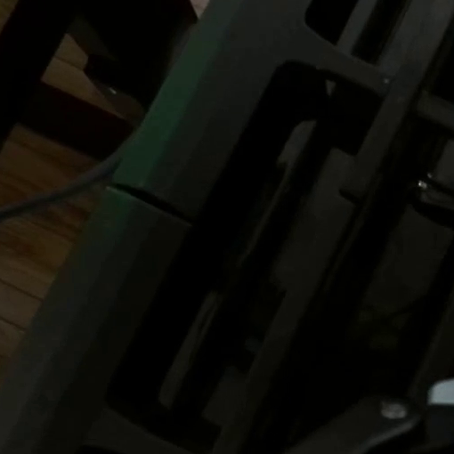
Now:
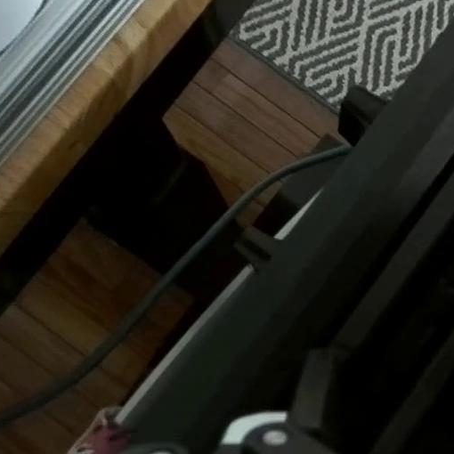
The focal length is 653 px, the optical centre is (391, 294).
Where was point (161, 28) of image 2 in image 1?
out of view
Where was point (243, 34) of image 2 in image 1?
out of view
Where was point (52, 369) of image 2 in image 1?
hidden
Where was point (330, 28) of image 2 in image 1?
out of view
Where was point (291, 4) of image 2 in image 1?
out of view
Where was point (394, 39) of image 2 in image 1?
out of view
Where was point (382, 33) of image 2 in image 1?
out of view
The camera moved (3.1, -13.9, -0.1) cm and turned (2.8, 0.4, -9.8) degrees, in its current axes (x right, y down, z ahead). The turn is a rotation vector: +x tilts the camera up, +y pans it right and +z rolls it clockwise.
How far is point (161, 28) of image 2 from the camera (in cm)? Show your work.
Same point in image 1: out of view, so can't triangulate
Depth ≈ 35.4 cm
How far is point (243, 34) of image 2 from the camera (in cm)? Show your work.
Same point in image 1: out of view, so can't triangulate
Depth ≈ 128.2 cm
